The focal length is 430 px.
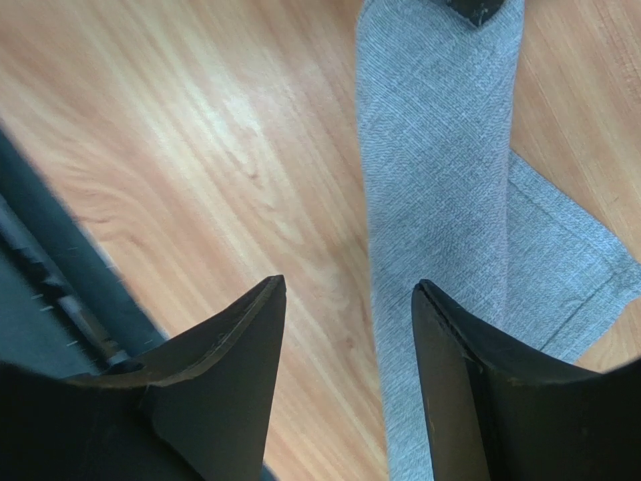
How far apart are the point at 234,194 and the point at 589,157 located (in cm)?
15.0

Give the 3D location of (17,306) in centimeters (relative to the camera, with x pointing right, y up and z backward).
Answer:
(-14.5, -3.2, -21.4)

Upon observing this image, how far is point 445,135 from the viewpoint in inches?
6.05

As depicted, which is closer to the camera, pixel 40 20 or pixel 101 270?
pixel 40 20

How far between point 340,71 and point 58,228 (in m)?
0.147

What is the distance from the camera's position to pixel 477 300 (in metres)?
0.154

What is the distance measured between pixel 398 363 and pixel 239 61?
0.137 metres

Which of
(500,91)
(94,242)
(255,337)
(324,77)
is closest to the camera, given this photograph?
(255,337)

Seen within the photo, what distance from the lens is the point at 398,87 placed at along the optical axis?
0.155 metres

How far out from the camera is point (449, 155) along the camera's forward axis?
0.503ft

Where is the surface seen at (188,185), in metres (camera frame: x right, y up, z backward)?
(-0.057, 0.024, -0.191)

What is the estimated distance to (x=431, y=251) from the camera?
156 millimetres

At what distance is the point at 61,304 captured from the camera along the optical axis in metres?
0.217

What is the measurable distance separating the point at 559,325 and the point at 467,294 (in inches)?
2.61

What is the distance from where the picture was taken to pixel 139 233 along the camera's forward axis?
199mm

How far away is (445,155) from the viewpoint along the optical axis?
0.154 meters

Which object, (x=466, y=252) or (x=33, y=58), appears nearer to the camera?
(x=466, y=252)

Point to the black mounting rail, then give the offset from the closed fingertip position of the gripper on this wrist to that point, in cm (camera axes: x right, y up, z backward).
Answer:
(1, 212), offset (-15.7, 3.0, -5.9)

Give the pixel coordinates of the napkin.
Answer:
(433, 170)
